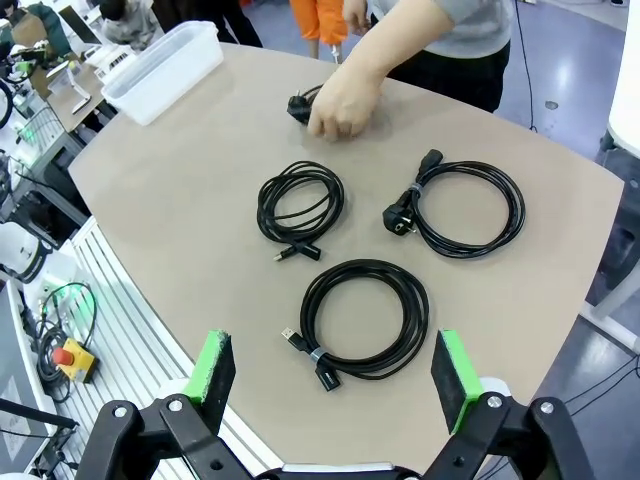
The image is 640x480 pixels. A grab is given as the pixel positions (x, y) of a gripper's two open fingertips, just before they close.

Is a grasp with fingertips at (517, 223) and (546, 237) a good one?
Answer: No

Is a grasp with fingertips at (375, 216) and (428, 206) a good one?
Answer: Yes

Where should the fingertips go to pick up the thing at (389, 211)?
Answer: [[392, 199], [427, 202]]

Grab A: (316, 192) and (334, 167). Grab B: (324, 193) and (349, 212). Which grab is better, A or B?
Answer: A

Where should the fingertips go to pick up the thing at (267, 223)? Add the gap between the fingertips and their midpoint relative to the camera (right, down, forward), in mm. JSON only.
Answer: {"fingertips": [[256, 236], [284, 219]], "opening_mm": 50, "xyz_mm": [-78, -30, 542]}

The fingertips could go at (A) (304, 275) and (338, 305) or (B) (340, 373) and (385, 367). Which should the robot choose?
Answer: A

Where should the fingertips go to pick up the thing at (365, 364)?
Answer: [[362, 348], [363, 392]]

